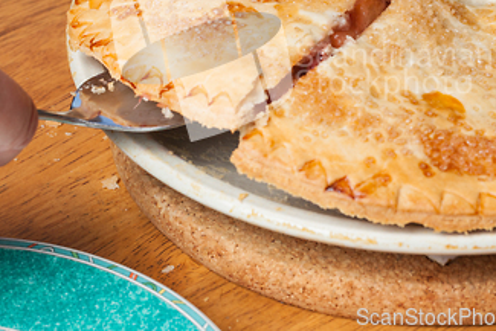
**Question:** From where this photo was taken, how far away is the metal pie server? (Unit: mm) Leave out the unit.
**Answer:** 539

